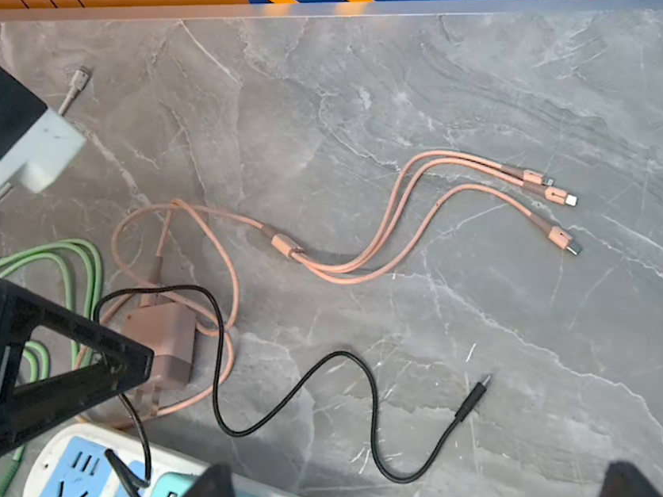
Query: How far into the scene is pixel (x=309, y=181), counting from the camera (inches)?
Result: 16.5 in
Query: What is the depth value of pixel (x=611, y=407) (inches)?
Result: 11.6 in
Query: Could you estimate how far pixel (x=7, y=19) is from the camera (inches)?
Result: 24.4 in
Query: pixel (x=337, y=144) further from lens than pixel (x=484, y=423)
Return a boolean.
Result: true
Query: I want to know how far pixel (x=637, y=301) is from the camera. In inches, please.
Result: 12.3 in
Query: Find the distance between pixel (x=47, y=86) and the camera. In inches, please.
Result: 21.6 in
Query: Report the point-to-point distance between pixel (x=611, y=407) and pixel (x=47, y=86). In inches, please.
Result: 21.6 in
